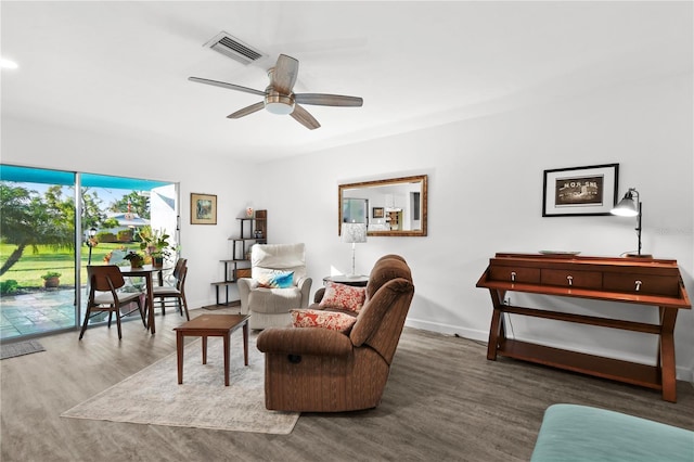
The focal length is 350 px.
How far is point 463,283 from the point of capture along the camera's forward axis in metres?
4.08

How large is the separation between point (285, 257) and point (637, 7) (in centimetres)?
430

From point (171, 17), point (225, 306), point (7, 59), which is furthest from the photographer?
point (225, 306)

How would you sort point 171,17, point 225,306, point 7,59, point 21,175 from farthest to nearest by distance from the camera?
point 225,306, point 21,175, point 7,59, point 171,17

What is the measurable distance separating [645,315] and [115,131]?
20.0 feet

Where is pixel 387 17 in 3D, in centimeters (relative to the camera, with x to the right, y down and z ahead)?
(25, -131, 217)

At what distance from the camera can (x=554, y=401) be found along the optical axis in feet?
8.55

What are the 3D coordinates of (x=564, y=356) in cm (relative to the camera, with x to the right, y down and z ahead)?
(201, 116, 324)

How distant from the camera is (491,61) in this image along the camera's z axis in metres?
2.70

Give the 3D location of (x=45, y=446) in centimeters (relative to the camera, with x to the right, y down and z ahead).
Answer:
(-176, 125, 204)

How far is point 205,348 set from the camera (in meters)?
3.21

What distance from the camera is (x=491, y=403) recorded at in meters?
2.56

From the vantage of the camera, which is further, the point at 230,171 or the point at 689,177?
the point at 230,171

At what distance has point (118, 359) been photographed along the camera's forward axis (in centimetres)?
338

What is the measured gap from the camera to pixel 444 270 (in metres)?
4.25

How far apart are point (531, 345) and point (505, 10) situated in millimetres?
2987

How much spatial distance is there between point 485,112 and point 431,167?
2.85 ft

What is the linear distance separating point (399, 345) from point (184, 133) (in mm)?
3781

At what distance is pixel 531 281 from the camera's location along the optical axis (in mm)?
3143

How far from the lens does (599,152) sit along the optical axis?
3279mm

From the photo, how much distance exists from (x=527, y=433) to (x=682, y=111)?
2.89m

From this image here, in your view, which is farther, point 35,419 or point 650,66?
point 650,66

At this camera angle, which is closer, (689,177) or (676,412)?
(676,412)
